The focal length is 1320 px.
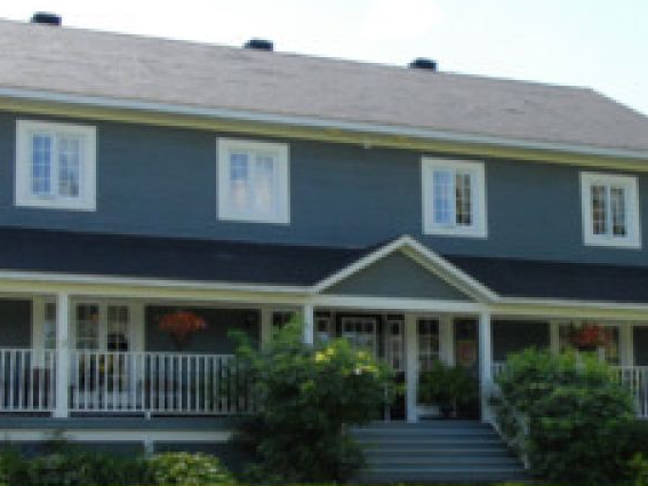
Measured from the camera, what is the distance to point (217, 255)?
21.2 meters

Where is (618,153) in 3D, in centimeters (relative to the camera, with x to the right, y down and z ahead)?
(566, -171, 2514)

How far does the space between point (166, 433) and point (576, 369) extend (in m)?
6.42

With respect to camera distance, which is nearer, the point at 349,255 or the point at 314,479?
the point at 314,479

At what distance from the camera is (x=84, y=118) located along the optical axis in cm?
2175

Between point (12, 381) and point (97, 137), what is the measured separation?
489 centimetres

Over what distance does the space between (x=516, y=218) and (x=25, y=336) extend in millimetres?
9305

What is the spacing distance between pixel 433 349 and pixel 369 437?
3.40 meters

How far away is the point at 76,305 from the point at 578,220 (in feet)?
32.0

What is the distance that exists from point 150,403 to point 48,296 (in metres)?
2.47

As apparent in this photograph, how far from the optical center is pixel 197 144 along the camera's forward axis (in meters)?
22.4

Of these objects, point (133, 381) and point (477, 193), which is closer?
point (133, 381)

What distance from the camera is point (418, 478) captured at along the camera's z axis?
63.5ft

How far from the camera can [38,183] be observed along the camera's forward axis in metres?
21.3

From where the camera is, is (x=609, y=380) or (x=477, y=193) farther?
(x=477, y=193)

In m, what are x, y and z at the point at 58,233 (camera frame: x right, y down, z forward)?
(-4.16, -0.14, 21.00)

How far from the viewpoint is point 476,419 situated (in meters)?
22.2

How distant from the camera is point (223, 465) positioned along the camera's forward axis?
62.0 feet

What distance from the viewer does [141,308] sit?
2142cm

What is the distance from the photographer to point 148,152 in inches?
869

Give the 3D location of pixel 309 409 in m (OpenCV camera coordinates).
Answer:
(-0.21, 2.33, 18.45)
